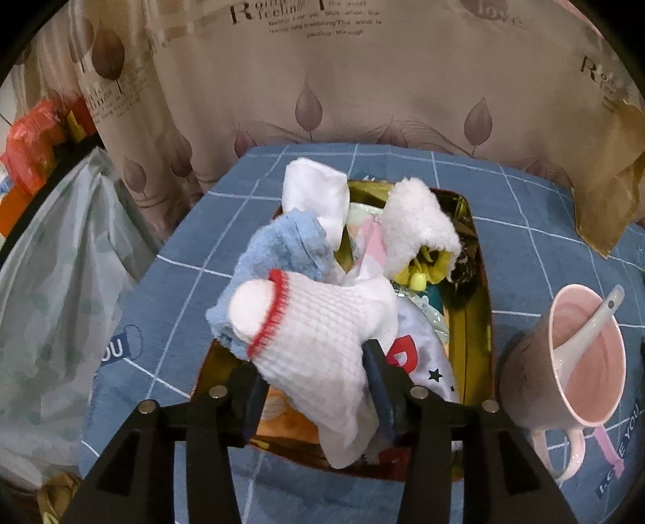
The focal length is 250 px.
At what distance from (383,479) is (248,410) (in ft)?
0.283

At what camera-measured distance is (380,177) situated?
312 mm

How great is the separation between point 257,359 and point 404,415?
0.055 metres

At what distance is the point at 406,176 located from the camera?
307 millimetres

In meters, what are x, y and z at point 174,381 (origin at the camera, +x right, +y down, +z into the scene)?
(-0.131, 0.094, 0.184)

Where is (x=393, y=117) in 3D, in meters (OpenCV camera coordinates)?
(0.121, -0.259, 0.326)

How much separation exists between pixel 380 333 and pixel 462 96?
0.386 metres

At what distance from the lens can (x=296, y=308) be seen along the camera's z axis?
0.301 feet

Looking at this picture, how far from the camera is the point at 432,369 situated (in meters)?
0.141

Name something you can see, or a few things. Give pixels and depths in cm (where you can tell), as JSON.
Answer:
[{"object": "gold-lined box", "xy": [469, 322], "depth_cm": 16.6}, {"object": "white spoon", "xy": [568, 354]}, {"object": "light blue fuzzy sock", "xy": [281, 250], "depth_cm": 15.9}, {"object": "red cuff band", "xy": [271, 318]}, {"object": "white cloth", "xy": [318, 193], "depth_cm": 20.8}, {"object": "plastic bag", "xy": [53, 306]}]

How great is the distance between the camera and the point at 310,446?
112 mm

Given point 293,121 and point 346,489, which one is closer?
point 346,489

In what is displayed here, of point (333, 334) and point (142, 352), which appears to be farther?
point (142, 352)

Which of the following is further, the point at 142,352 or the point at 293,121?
the point at 293,121

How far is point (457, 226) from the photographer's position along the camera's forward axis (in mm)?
177

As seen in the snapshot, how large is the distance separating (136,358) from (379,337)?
240 millimetres

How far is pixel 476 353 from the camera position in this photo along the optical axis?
0.460ft

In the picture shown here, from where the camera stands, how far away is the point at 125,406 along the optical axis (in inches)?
6.52
